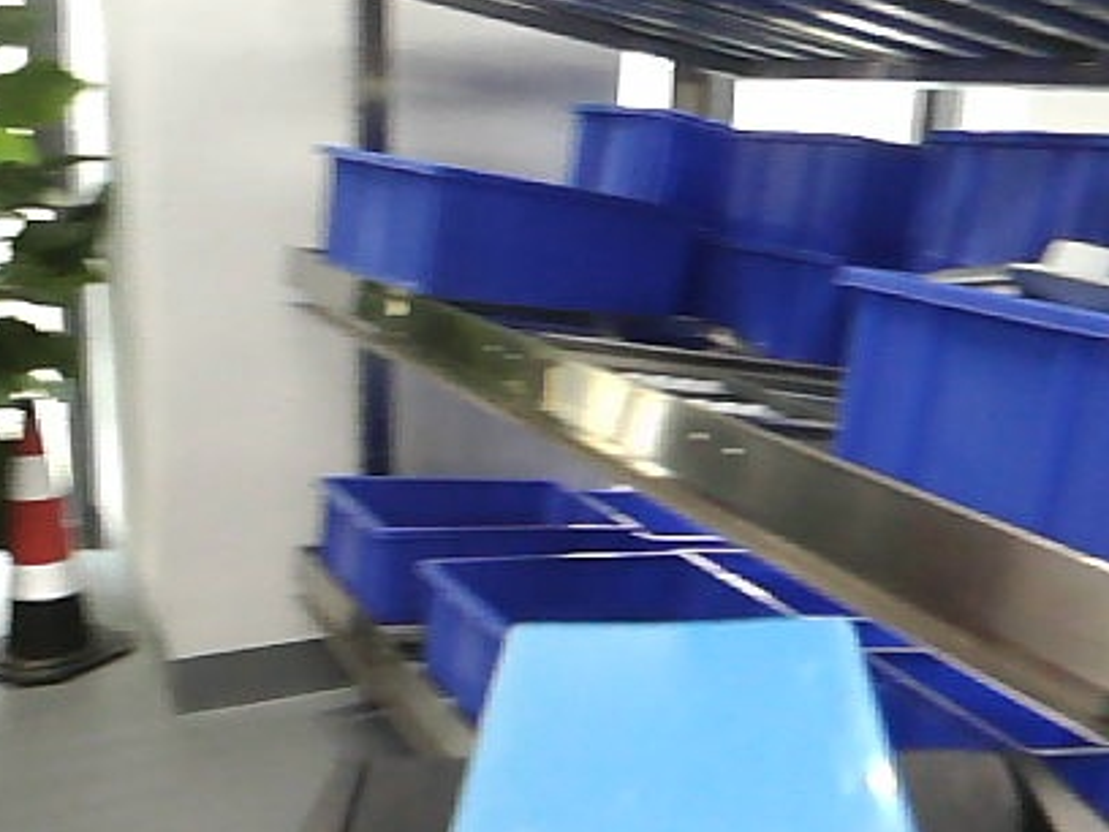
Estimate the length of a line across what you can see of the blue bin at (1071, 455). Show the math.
Real size ≈ 15.7 cm
Opposite edges: (1057, 540), (1096, 312)
Size in the image = √((1096 − 1057)² + (540 − 312)²) = 231 px
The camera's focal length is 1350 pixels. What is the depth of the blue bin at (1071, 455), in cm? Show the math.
Depth = focal length × real size ÷ size in the image = 1350 × 15.7 ÷ 231 = 91.8 cm
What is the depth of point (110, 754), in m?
2.341
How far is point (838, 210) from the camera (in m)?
1.639
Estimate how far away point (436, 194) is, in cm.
157.2
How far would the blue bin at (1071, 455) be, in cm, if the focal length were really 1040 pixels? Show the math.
Depth = focal length × real size ÷ size in the image = 1040 × 15.7 ÷ 231 = 70.7 cm
